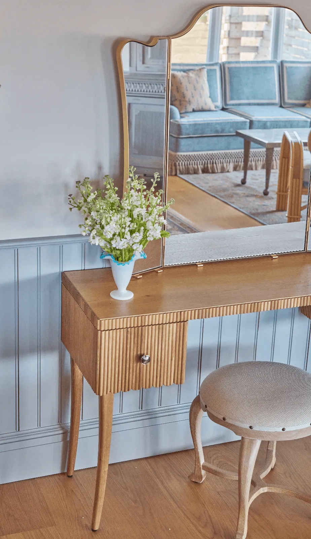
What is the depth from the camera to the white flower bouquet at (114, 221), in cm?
188.3
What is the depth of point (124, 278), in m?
1.938
